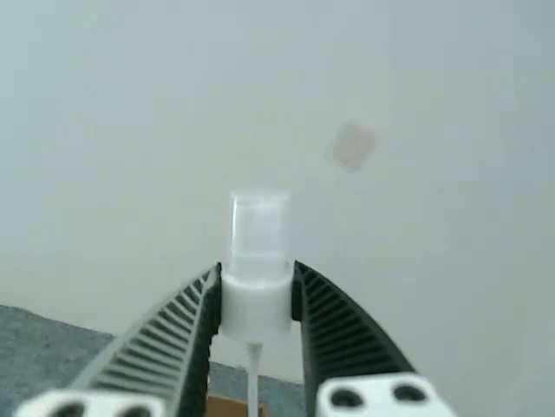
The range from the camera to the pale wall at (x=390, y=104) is 559 millimetres.
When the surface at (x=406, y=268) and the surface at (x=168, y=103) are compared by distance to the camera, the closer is the surface at (x=168, y=103).
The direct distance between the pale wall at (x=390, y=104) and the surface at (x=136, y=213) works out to 392 millimetres.
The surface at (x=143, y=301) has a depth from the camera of 588 millimetres.
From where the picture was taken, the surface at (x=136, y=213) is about 548 millimetres away.
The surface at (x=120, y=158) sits 523 millimetres from the camera.
